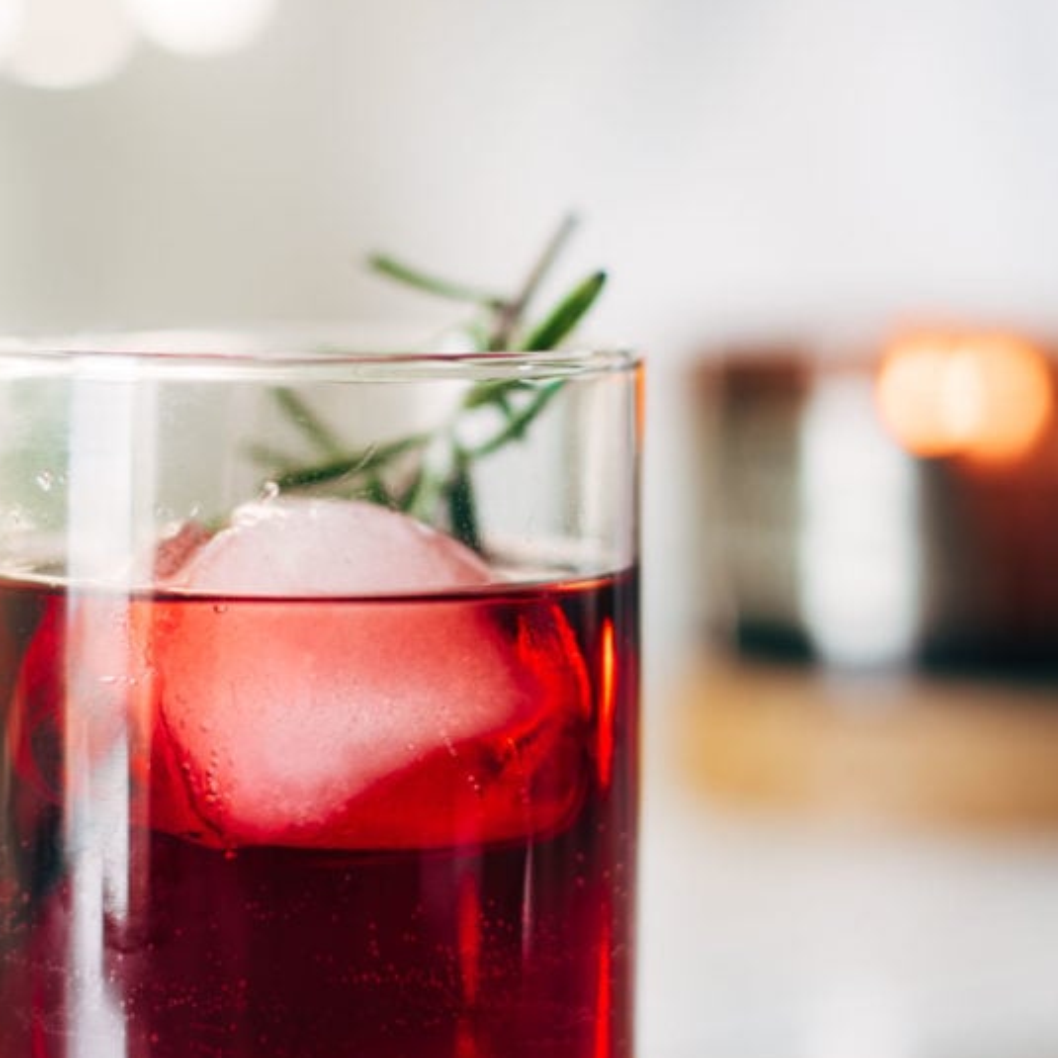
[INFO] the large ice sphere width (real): 5 cm
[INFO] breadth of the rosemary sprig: 3 cm
